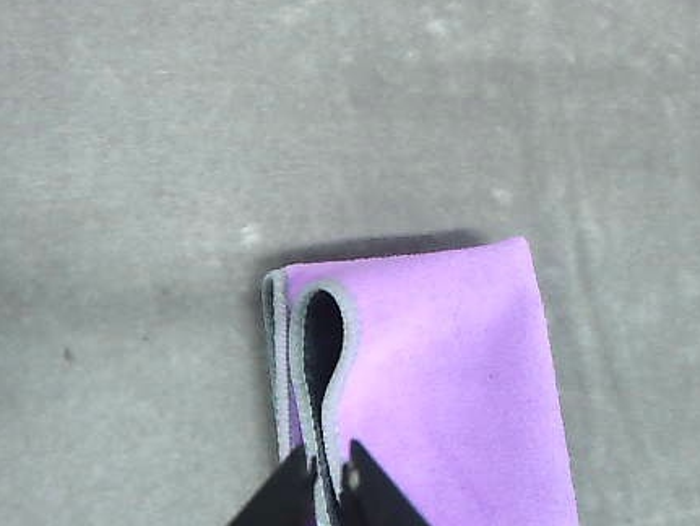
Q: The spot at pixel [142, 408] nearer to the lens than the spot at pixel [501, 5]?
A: yes
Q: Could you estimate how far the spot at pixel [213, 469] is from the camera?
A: I'd estimate 279 millimetres.
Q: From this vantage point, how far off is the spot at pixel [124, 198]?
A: Roughly 295 millimetres.
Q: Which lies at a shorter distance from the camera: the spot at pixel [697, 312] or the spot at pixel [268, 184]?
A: Looks like the spot at pixel [268, 184].
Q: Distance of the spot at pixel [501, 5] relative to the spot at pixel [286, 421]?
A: ~243 millimetres
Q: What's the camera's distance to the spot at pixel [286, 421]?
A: The camera is 280 millimetres from the spot at pixel [286, 421].
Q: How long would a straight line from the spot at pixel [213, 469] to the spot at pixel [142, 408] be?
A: Around 36 millimetres.
